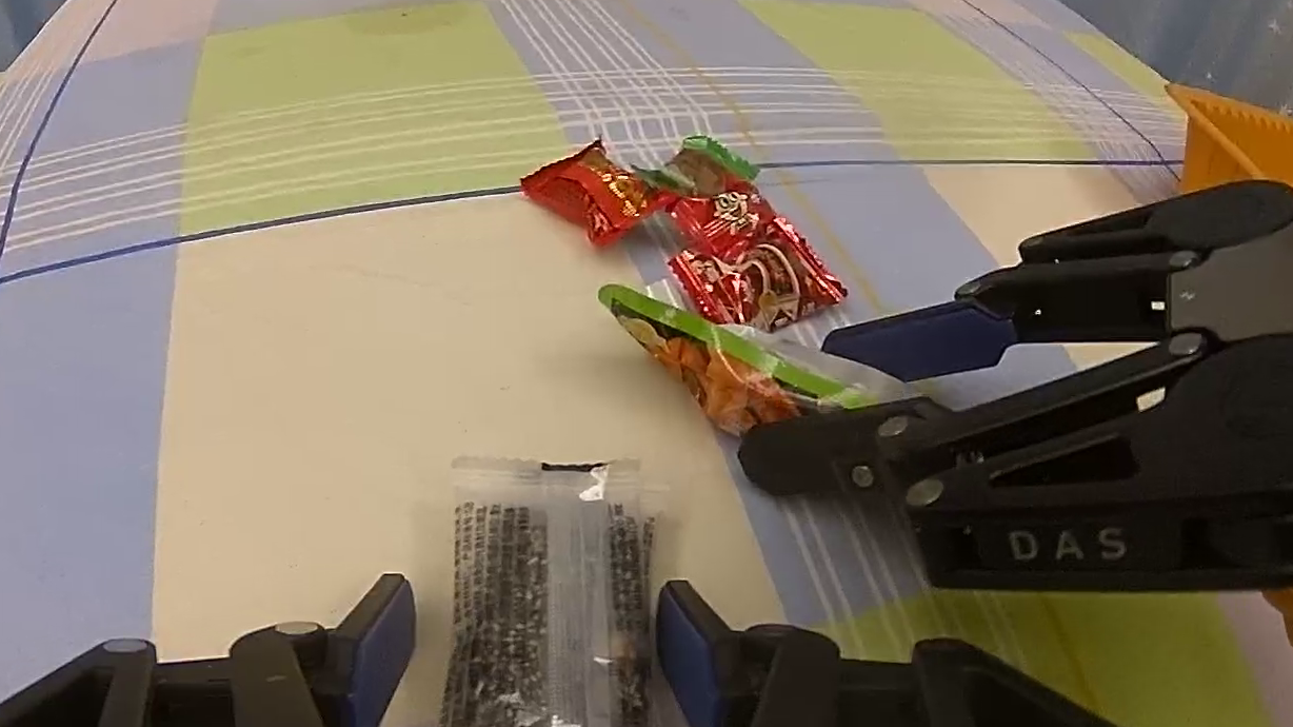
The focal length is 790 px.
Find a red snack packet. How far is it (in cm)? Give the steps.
Pixel: (581, 187)
Opposite edges: (572, 221), (616, 164)
Apparent size = sqrt((616 - 572)^2 + (221 - 164)^2) = 72 px
Physical size: about 2.4 cm
Distance = focal length * physical size / apparent size = 790 * 2.4 / 72 = 26.3 cm
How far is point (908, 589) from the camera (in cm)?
17.8
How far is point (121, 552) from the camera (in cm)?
17.4
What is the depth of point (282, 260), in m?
0.241
